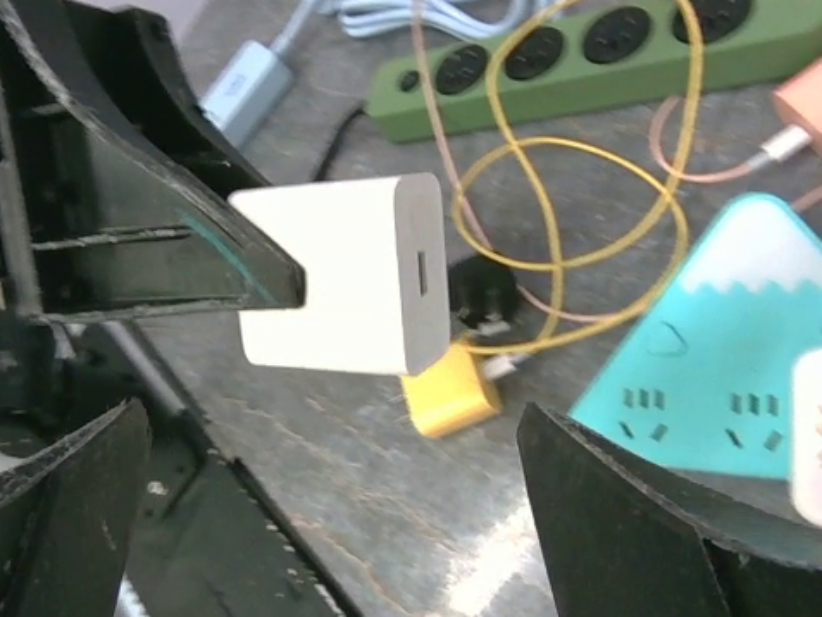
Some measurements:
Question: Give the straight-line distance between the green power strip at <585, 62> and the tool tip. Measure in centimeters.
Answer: about 29.8cm

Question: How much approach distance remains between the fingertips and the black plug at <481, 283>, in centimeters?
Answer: about 16.8cm

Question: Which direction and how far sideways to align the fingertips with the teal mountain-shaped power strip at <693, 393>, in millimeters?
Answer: right: 150mm

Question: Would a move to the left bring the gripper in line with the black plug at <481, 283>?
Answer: no

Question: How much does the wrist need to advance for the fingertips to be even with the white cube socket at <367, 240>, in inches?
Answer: about 2.0in

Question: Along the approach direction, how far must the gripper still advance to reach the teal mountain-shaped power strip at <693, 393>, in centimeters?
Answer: about 7.9cm

